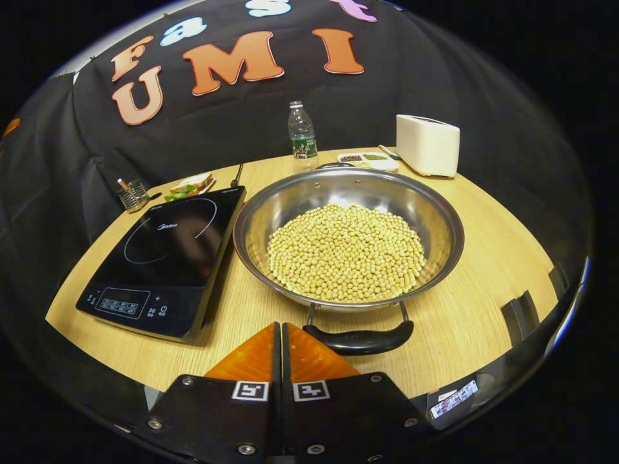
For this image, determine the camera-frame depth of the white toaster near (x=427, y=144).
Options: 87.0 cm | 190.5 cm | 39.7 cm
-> 39.7 cm
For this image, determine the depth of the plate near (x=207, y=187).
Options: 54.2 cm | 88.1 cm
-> 54.2 cm
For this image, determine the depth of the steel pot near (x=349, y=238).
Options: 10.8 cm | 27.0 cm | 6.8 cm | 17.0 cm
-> 27.0 cm
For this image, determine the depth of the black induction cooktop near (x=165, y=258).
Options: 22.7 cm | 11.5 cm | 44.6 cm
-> 22.7 cm
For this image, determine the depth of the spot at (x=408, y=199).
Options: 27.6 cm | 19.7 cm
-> 27.6 cm
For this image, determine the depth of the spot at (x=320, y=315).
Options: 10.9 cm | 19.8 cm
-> 19.8 cm
